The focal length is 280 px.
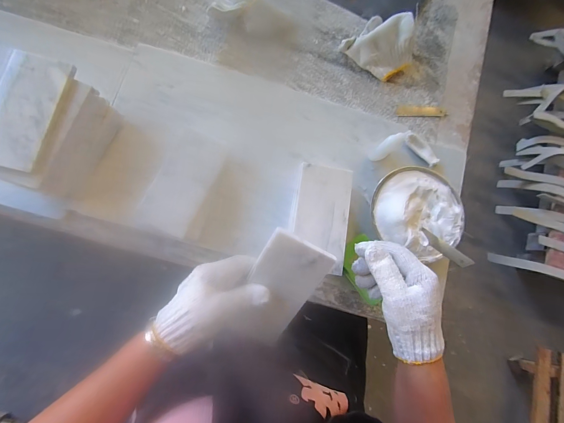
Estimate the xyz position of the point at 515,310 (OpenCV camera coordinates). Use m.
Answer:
(1.096, 0.465, 1.333)

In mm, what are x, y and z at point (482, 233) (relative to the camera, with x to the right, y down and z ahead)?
(1131, 126, 1605)

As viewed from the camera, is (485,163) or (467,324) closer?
(467,324)

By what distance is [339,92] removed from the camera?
20.40 inches

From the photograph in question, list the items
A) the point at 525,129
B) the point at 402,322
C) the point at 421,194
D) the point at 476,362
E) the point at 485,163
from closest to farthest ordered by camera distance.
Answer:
1. the point at 402,322
2. the point at 421,194
3. the point at 476,362
4. the point at 525,129
5. the point at 485,163

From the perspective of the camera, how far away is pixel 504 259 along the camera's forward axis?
138.8 centimetres

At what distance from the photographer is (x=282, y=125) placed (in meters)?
0.487

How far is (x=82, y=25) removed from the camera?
48.9cm

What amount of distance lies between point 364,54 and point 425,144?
19.2 cm

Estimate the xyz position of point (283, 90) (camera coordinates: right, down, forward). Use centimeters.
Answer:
(0.3, -21.4, 50.4)

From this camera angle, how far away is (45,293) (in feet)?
3.874

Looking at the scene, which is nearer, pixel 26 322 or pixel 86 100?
pixel 86 100

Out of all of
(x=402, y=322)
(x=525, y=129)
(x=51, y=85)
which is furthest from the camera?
(x=525, y=129)

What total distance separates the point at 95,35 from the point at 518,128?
72.33 inches

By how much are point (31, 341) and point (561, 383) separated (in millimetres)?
2299

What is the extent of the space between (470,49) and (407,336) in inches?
22.50

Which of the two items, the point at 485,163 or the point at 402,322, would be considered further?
the point at 485,163

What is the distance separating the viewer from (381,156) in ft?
1.518

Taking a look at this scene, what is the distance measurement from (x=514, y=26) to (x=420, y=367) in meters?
1.949

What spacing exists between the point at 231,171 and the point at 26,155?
0.844ft

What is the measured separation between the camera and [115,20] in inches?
19.54

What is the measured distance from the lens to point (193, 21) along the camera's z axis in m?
0.512

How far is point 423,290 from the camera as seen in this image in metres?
0.300
